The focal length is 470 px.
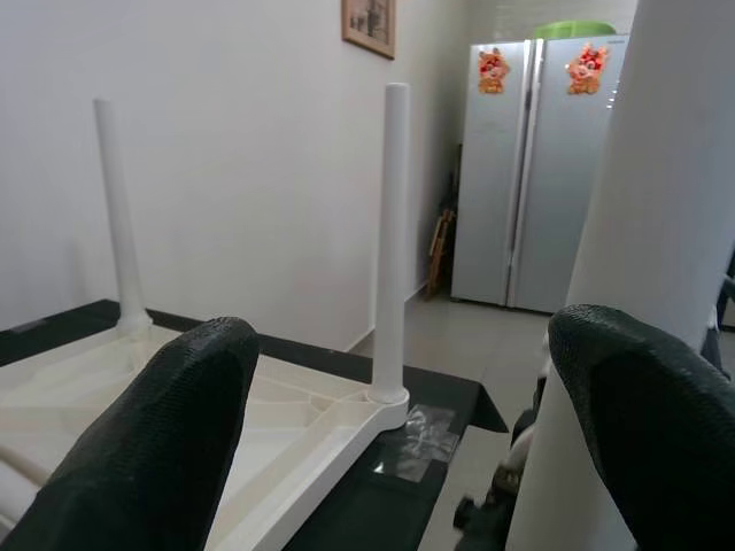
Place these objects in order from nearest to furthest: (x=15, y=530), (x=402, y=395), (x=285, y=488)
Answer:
(x=15, y=530)
(x=285, y=488)
(x=402, y=395)

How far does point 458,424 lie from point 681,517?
0.551 meters

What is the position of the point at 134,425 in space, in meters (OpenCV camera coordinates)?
(-0.033, 0.021, 0.064)

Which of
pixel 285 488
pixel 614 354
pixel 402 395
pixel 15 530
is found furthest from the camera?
pixel 402 395

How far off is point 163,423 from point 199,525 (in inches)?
0.69

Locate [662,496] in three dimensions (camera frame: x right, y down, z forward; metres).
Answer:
(0.042, 0.033, 0.067)

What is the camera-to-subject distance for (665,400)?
6.7cm

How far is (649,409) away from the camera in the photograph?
0.069 m

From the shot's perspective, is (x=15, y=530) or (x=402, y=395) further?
(x=402, y=395)

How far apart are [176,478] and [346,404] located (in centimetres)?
54.1

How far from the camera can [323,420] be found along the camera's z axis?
1.846 ft

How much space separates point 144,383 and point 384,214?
18.99 inches

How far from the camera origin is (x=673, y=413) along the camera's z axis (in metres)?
0.066

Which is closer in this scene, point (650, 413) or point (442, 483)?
point (650, 413)

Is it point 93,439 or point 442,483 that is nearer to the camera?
point 93,439

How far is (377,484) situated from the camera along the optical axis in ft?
1.565

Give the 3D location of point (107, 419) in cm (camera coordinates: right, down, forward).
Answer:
(-3.7, 2.1, 6.6)

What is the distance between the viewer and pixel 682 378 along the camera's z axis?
0.066m

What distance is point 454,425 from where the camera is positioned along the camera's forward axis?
1.919 feet

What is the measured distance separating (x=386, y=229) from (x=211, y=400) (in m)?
0.485

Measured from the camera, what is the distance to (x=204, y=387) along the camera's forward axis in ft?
0.242

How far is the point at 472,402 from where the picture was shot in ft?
2.101

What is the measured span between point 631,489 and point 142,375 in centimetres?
7.9
